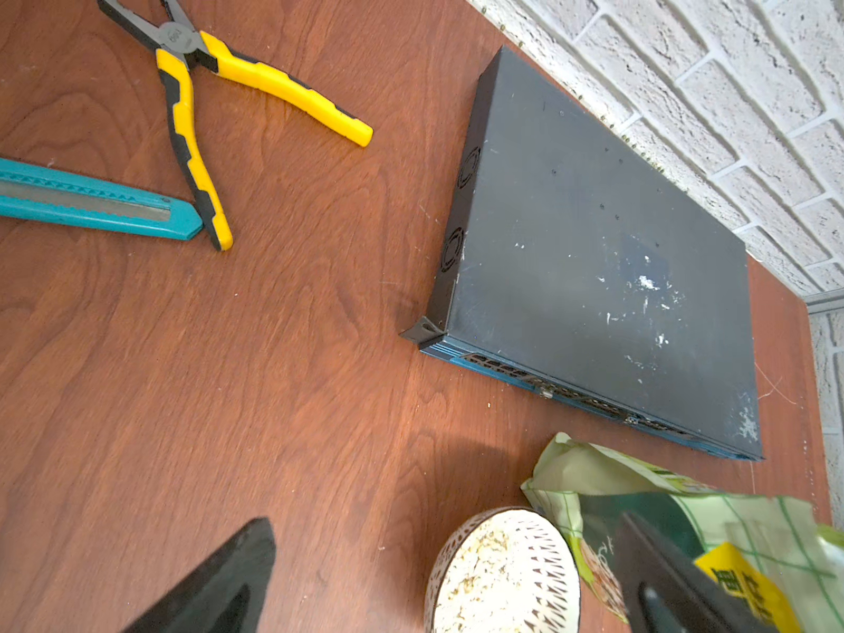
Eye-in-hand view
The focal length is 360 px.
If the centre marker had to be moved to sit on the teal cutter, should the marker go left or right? left
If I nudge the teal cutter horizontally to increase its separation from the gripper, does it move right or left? left
